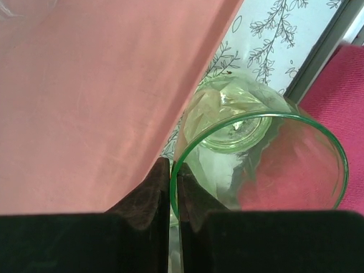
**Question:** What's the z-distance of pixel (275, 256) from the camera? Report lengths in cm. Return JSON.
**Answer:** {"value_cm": 3.1}

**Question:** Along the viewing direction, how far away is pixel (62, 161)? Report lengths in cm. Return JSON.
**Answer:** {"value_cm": 22.6}

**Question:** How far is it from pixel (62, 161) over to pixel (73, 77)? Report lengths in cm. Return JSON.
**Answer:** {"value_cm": 7.4}

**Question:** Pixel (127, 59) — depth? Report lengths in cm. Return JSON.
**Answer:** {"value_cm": 18.9}

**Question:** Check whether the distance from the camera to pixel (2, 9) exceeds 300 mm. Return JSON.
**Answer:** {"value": false}

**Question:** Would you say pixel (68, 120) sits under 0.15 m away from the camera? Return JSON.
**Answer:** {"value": false}

